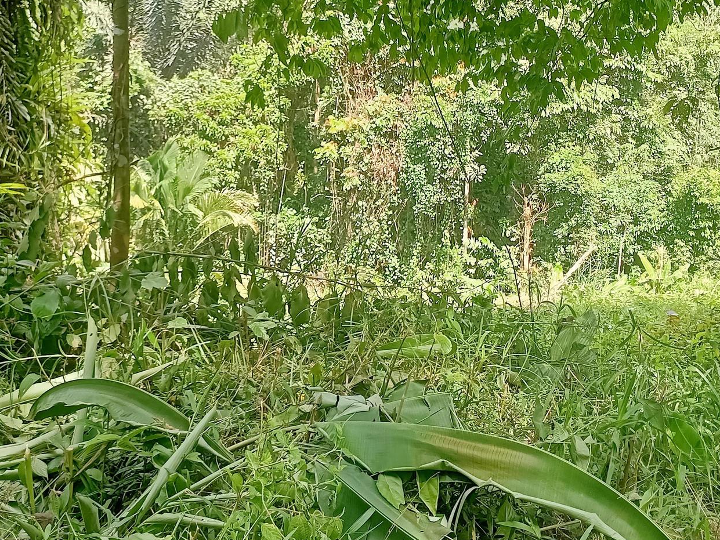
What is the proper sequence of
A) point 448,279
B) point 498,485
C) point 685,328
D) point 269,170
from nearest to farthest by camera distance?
point 498,485 < point 448,279 < point 685,328 < point 269,170

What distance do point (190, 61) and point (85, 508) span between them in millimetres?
15284

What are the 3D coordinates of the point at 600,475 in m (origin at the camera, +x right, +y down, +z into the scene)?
(0.42, 0.36, 1.85)

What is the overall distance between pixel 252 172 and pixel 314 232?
507cm

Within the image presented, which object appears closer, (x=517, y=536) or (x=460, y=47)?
(x=517, y=536)

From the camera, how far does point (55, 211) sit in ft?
12.4

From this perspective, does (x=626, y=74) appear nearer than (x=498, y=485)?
No

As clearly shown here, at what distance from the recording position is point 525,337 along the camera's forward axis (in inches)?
97.8

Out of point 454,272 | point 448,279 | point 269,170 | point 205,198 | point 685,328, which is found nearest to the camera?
point 448,279

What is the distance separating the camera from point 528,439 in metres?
1.88

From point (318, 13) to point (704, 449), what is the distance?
212 cm

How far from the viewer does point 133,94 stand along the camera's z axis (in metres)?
3.00

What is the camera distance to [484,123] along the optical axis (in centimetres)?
1167

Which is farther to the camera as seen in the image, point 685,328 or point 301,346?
point 685,328

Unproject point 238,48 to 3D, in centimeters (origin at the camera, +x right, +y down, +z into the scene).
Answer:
(-165, -302, 1286)

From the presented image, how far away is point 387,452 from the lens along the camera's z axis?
5.22ft

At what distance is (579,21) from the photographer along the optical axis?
14.7 feet

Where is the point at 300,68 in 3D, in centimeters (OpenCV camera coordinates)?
(-23, -79, 375)

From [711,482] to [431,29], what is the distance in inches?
89.6

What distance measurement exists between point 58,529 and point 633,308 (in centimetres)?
394

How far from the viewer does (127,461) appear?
5.48 feet

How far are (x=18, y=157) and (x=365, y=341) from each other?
236 cm

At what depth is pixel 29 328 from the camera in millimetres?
2034
